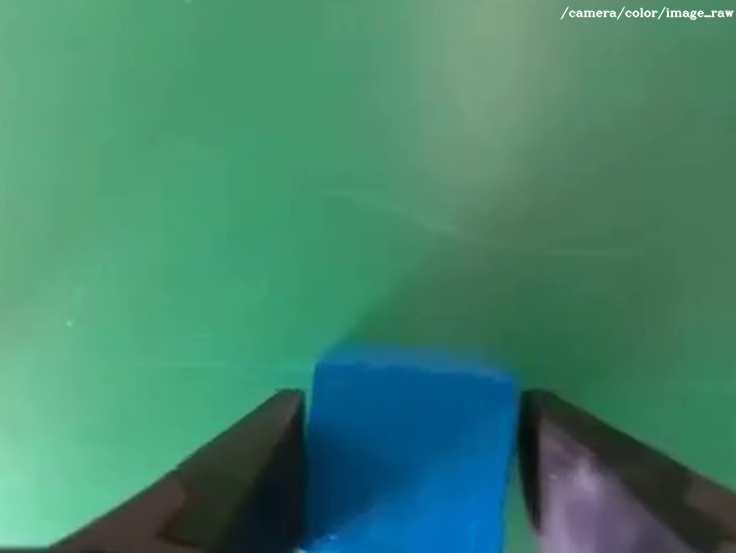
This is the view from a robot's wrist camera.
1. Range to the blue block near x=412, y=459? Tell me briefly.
The blue block near x=412, y=459 sits about 9.6 cm away.
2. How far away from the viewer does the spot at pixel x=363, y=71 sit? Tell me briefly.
It's roughly 12.0 cm from the lens.
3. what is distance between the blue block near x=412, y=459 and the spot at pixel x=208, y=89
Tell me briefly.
About 7.6 cm, straight-line.
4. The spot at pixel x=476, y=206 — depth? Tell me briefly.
11.8 cm or so.
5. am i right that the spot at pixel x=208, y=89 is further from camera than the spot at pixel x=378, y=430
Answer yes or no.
Yes
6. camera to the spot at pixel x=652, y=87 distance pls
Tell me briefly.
I'd estimate 11.7 cm.
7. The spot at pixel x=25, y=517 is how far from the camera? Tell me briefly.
Close to 12.2 cm.
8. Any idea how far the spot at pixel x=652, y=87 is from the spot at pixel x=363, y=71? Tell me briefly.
roughly 5.1 cm
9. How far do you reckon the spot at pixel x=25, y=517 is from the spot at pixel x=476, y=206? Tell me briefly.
Somewhere around 10.4 cm.
